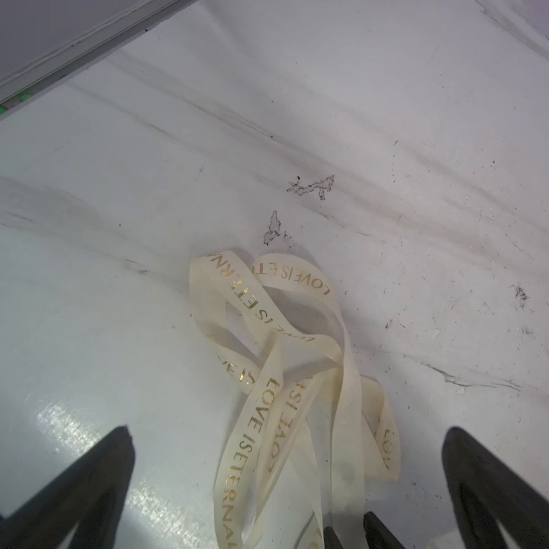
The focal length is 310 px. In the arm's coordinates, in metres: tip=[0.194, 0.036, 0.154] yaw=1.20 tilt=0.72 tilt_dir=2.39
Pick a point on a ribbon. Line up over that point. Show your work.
Ribbon: at (266, 392)
Going straight down, the gripper lands at: (228, 383)
Error right in the image ~ 0.026 m
Error up in the image ~ -0.007 m
Image right, in the arm's axes = (cos(yaw), sin(yaw)) = (cos(1.20), sin(1.20)) = (0.362, 0.932)
Image up, in the arm's axes = (-sin(yaw), cos(yaw)) = (-0.932, 0.362)
Move = error right * image right + error up * image up = 0.026 * (0.362, 0.932) + (-0.007) * (-0.932, 0.362) = (0.016, 0.022) m
Target = tip + move = (0.194, 0.036) + (0.016, 0.022) = (0.210, 0.058) m
Length of the move = sqrt(0.016**2 + 0.022**2) = 0.027 m
Lined up before the move (within 0.02 m)? 0.027 >= 0.02, so no
